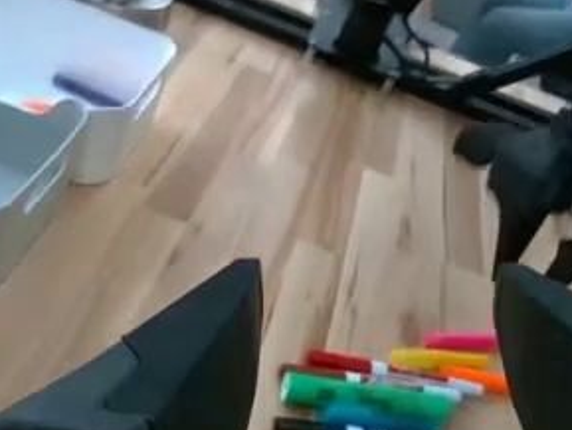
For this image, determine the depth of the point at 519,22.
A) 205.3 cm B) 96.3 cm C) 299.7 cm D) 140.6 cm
A
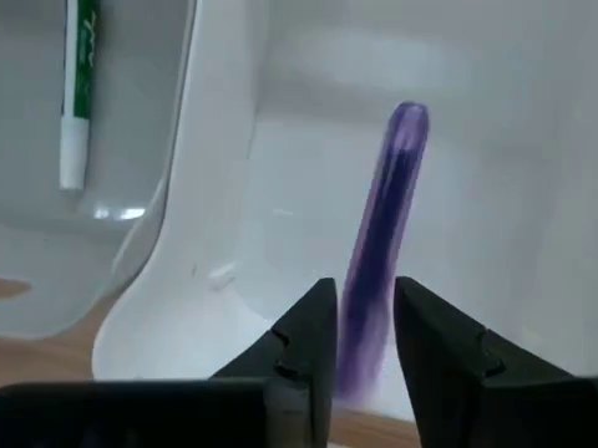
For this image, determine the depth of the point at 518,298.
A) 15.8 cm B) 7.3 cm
A
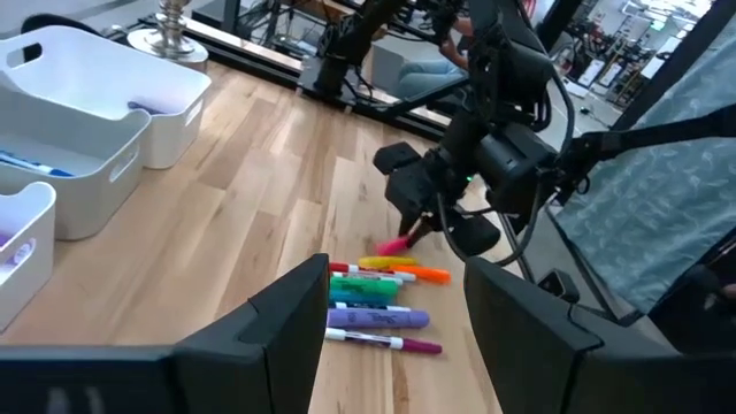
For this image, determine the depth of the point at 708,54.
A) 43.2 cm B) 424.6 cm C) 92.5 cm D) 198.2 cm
D
